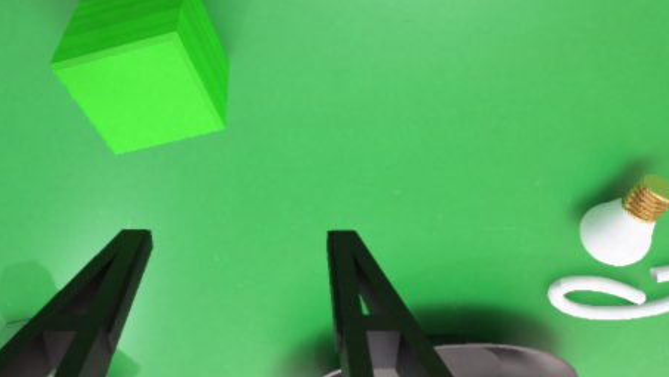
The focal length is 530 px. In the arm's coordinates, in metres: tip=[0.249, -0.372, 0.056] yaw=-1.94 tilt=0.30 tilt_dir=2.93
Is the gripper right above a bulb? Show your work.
Bulb: at (626, 222)
Spot straight below the gripper: (245, 41)
Error right in the image: about 0.144 m
Error up in the image: about -0.075 m
Image right, in the arm's axes = (cos(yaw), sin(yaw)) = (cos(-1.94), sin(-1.94)) = (-0.361, -0.933)
Image up, in the arm's axes = (-sin(yaw), cos(yaw)) = (0.933, -0.361)
Move = error right * image right + error up * image up = 0.144 * (-0.361, -0.933) + (-0.075) * (0.933, -0.361) = (-0.122, -0.107) m
Goal = tip + move = (0.249, -0.372) + (-0.122, -0.107) = (0.127, -0.479) m
Distance to move = sqrt((-0.122)^2 + (-0.107)^2) = 0.162 m
Lined up (within 0.02 m)? 0.162 >= 0.02, so no
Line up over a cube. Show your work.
Cube: at (145, 64)
Spot straight below the gripper: (245, 41)
Error right in the image: about -0.022 m
Error up in the image: about 0.016 m (measured parallel to the ground, though from here the point appears below the landing spot)
Image right, in the arm's axes = (cos(yaw), sin(yaw)) = (cos(-1.94), sin(-1.94)) = (-0.361, -0.933)
Image up, in the arm's axes = (-sin(yaw), cos(yaw)) = (0.933, -0.361)
Move = error right * image right + error up * image up = -0.022 * (-0.361, -0.933) + 0.016 * (0.933, -0.361) = (0.023, 0.015) m
Goal = tip + move = (0.249, -0.372) + (0.023, 0.015) = (0.272, -0.357) m
Distance to move = sqrt(0.023^2 + 0.015^2) = 0.027 m
Lined up to begin with (within 0.02 m)? 0.027 >= 0.02, so no
